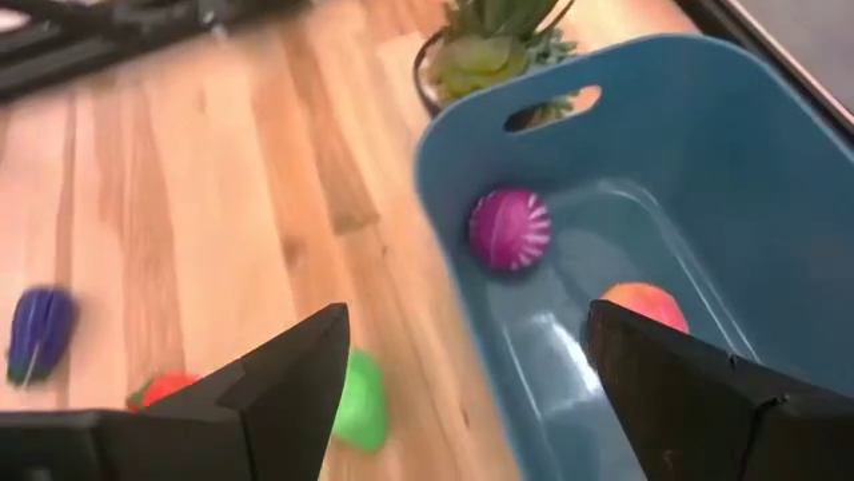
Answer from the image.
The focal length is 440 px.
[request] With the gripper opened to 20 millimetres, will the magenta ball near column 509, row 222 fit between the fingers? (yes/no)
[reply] No
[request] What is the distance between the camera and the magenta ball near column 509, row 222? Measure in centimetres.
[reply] 27 centimetres
